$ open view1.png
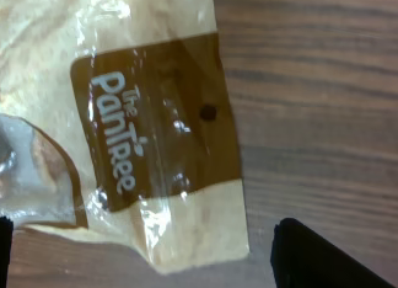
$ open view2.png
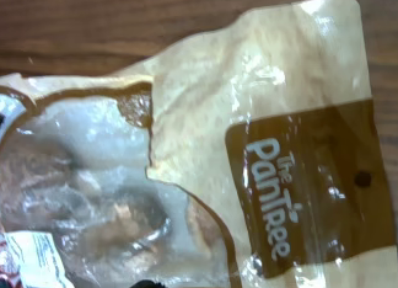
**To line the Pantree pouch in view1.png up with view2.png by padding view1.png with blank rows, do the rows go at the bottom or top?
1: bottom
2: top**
2: top

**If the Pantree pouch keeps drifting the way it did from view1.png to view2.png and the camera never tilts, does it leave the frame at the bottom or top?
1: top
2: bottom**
2: bottom

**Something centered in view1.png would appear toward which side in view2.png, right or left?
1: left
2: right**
2: right

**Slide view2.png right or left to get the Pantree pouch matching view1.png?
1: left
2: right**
1: left

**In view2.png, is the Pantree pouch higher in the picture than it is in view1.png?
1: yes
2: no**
2: no

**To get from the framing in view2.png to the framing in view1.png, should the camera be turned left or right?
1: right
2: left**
1: right

